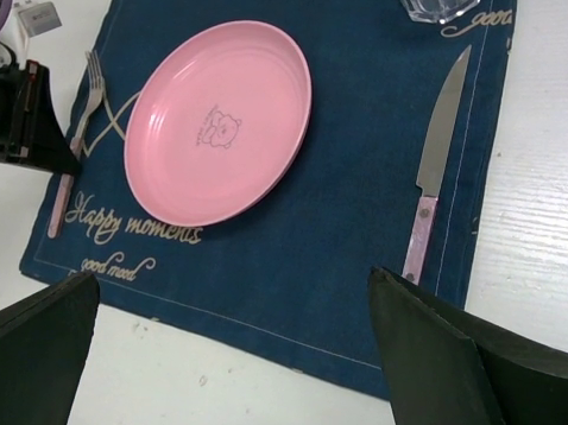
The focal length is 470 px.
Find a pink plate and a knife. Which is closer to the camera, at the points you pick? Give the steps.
Pink plate: pixel (220, 114), depth ~ 44.2 cm
Knife: pixel (437, 144), depth ~ 33.5 cm
Comparison: 33.5 < 44.2
Answer: knife
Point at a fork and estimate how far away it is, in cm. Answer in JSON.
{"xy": [96, 84], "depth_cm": 54.9}
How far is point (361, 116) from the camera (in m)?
0.371
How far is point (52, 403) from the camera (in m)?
0.115
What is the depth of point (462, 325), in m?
0.095
